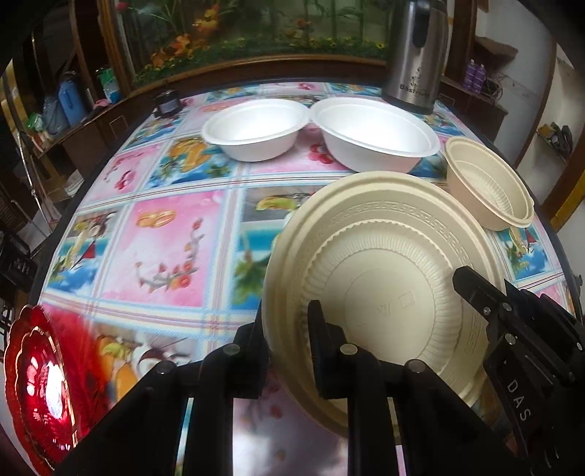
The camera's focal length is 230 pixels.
**Question:** For this image, determine the depth of pixel (310, 215). Use millimetres. A rough figure will do.
**Answer:** 113 millimetres

**Question:** What's the front-to-back distance from pixel (142, 297) to pixel (261, 208), relative to the camera (millimetres)? A rough figure will do.
**Answer:** 47 millimetres

**Question:** Compute the depth of pixel (308, 222) in camera coordinates. Use millimetres. A rough figure will do.
**Answer:** 112 millimetres

**Question:** Which object, pixel (380, 316) or pixel (157, 268), has more distance to the camera?
**Answer:** Pixel (157, 268)

**Question:** How far away does pixel (307, 433) sit from the point where this was shot (millimetres)? A rough figure will do.
**Answer:** 105 millimetres

**Question:** Pixel (308, 222) is how far from pixel (380, 316) (millimetres)? A rough figure will do.
**Answer:** 77 millimetres

